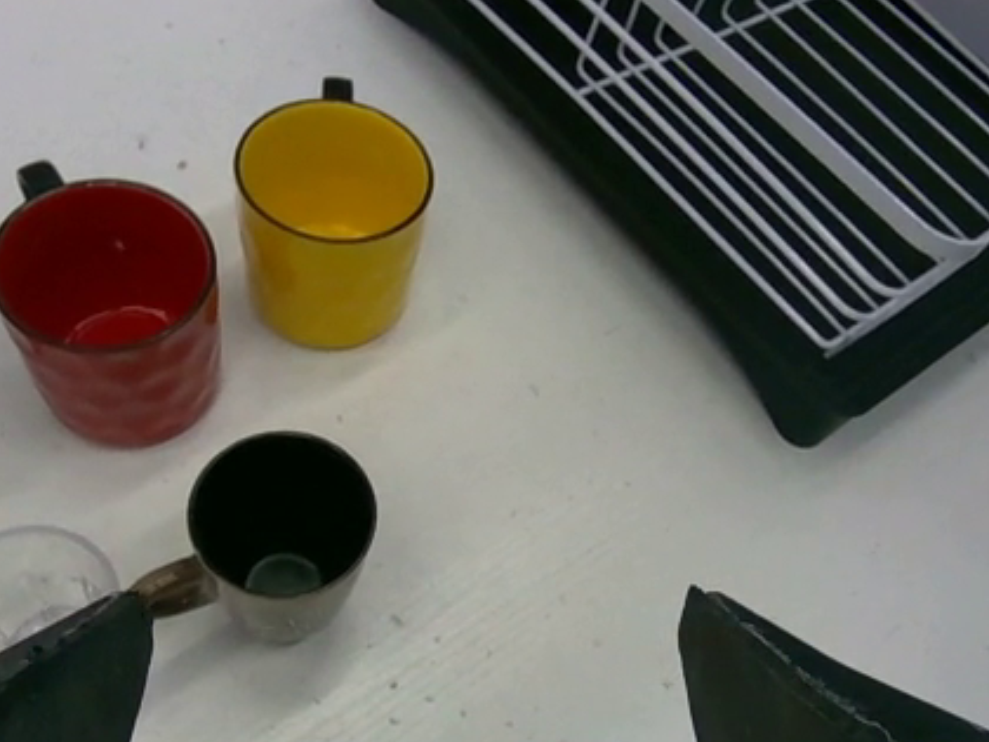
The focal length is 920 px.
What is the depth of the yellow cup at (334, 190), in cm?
44.1
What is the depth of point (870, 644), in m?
0.437
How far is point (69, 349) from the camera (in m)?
0.348
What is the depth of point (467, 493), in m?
0.441
